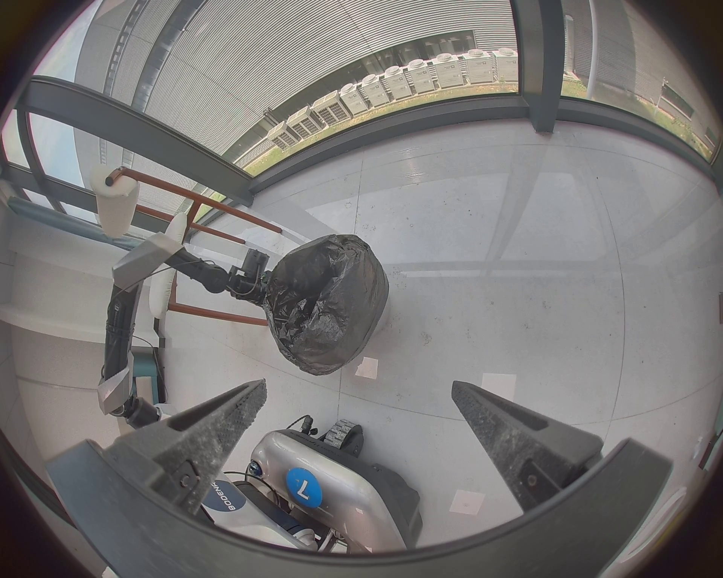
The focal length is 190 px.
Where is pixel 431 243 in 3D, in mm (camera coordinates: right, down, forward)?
(201, -132, 518)

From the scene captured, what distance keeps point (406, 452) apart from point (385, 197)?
790mm

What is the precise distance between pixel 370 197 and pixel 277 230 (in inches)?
18.34

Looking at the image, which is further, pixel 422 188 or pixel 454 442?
pixel 422 188

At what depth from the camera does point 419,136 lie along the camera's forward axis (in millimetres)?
579

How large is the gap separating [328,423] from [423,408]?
333 millimetres

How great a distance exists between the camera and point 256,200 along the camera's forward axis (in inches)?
41.20

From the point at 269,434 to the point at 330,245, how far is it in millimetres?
509

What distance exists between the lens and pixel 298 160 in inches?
31.31

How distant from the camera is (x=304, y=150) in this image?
78.4cm

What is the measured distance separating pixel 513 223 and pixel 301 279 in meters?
0.548

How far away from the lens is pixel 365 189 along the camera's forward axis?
0.659 m

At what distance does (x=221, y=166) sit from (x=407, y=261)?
1156 mm

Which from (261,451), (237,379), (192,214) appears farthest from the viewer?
(237,379)

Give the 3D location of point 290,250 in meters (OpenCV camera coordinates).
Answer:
(-0.294, -0.176, 0.802)

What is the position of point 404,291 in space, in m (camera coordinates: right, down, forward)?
(0.126, 0.000, 0.539)

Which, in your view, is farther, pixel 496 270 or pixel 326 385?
pixel 326 385

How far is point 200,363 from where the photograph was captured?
1166 millimetres

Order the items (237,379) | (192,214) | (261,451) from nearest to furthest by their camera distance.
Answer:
1. (261,451)
2. (192,214)
3. (237,379)

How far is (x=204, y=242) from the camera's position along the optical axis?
1.478 meters

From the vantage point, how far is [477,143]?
1.555 feet

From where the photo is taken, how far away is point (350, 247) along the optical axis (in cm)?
36.9

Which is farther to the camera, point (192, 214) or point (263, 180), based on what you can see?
point (263, 180)
